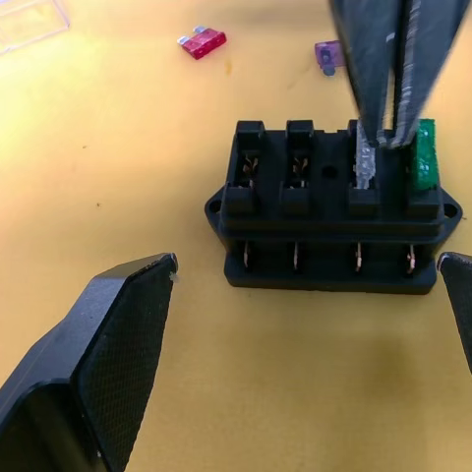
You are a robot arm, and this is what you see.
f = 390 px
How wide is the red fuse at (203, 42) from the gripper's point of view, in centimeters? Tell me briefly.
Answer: 1.8 cm wide.
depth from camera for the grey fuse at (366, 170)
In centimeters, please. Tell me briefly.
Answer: 10.4 cm, roughly.
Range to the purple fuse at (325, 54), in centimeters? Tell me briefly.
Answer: Maybe 16.7 cm.
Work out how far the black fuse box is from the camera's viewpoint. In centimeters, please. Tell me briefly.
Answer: It's roughly 10.4 cm from the lens.
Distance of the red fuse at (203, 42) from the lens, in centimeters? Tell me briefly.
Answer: I'd say 18.1 cm.
